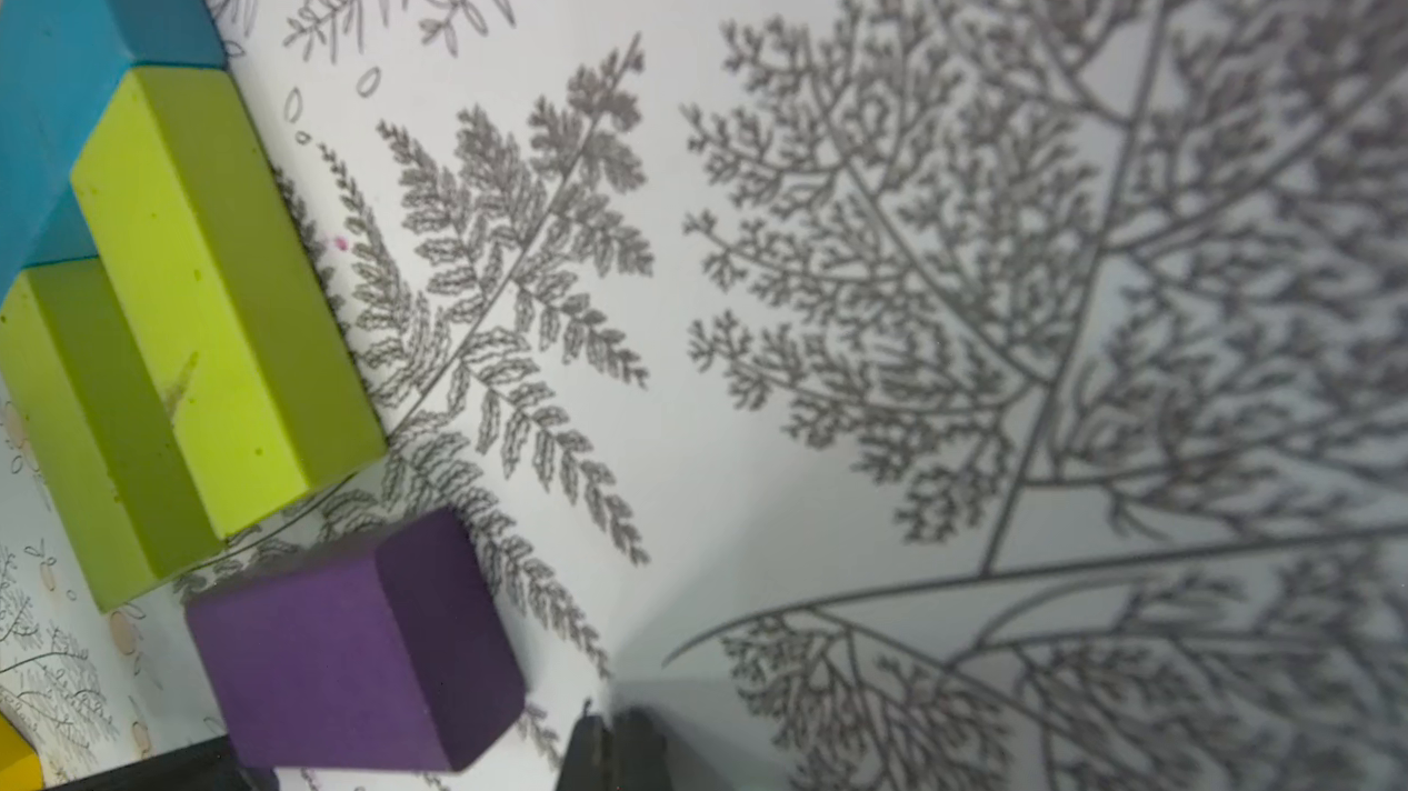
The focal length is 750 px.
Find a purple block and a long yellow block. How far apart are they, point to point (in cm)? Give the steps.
Purple block: at (357, 653), depth ≈ 9.9 cm
Long yellow block: at (230, 320), depth ≈ 10.0 cm
Difference across the image ≈ 4.5 cm
Depth difference = 10.0 - 9.9 = 0.1 cm
Straight-line distance = √(difference across the image² + depth difference²) = √(4.5² + 0.1²) = 4.5 cm
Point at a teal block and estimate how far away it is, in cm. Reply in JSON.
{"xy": [105, 6], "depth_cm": 10.2}
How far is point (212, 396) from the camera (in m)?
0.107
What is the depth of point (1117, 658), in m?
0.062
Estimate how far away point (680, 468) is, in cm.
8.3
